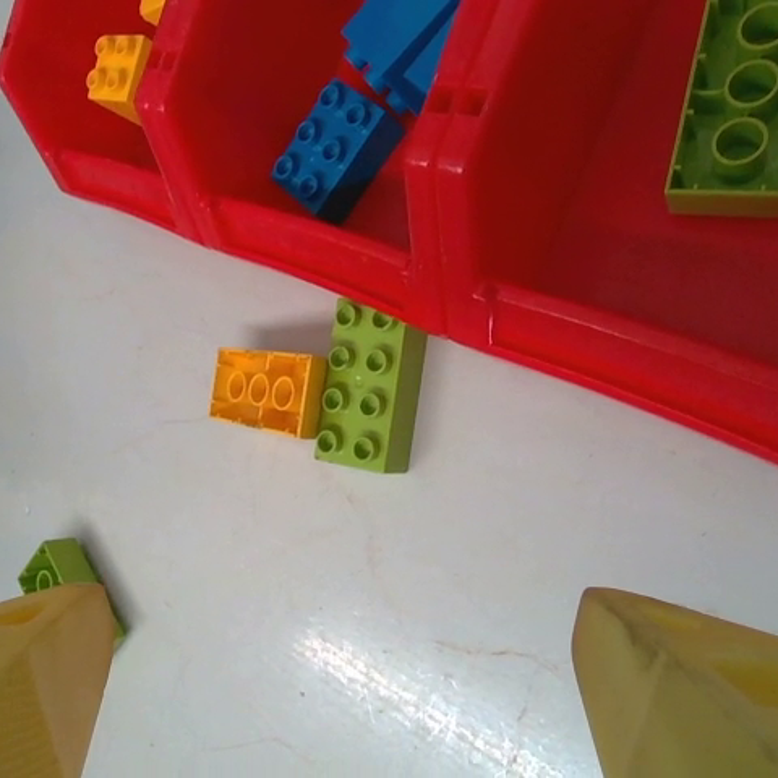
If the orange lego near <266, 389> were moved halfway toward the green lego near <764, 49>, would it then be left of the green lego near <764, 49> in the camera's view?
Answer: yes
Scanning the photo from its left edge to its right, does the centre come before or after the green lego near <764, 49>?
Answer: before
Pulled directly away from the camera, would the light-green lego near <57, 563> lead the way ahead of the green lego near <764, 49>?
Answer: yes
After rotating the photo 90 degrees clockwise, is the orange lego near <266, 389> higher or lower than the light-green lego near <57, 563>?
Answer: lower
